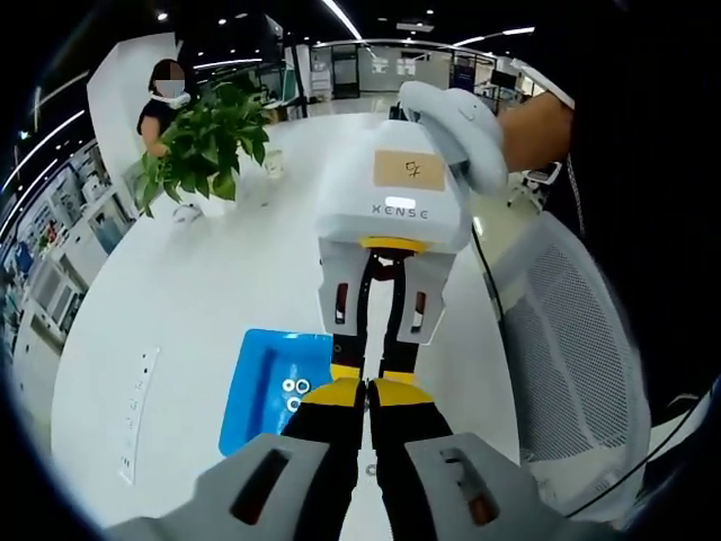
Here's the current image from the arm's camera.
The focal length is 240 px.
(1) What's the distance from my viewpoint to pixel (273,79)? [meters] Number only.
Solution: 4.005
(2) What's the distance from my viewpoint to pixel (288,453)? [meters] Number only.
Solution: 0.049
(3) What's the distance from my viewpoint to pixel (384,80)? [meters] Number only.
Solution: 4.290
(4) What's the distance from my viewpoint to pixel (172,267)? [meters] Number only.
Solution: 0.431
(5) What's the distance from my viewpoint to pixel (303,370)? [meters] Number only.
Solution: 0.286
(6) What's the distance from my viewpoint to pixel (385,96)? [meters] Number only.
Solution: 4.660
